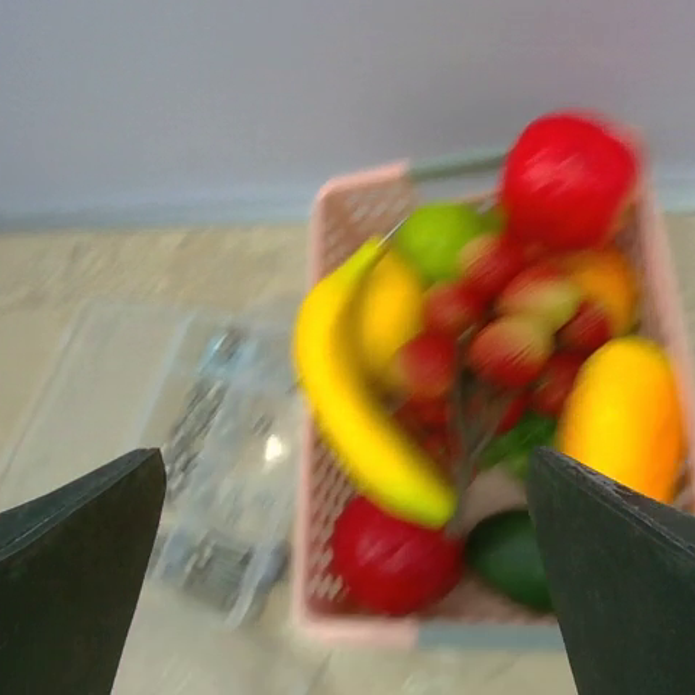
**After img = np.flipud(img), which side of the red fruit at (x=394, y=565) is the orange fruit at (x=620, y=423) on, left or right?
a. right
b. left**
a.

**If the photo were cut vertically halfway between the orange fruit at (x=620, y=423) and the red fruit at (x=394, y=565), would the orange fruit at (x=620, y=423) be on the right or left piece?
a. right
b. left**
a.

